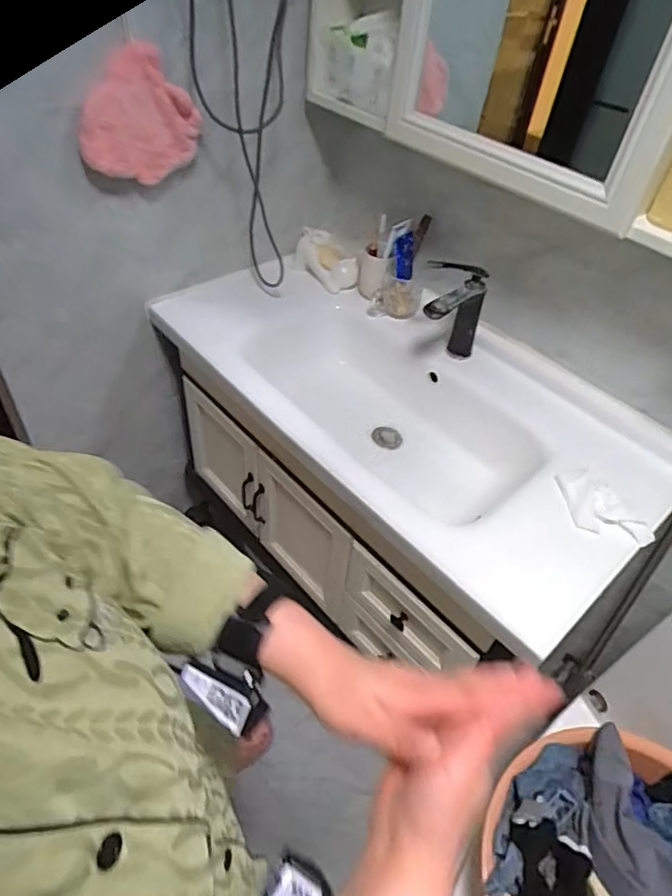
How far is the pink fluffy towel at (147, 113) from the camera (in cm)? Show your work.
Edge pixels: (142, 40), (142, 185)
True size ≈ 21.9 cm
Size in pixels = 185 − 40 = 145 px
Focal length ≈ 550 px
Depth = focal length × true size / size in pixels = 550 × 21.9 / 145 = 83.1 cm
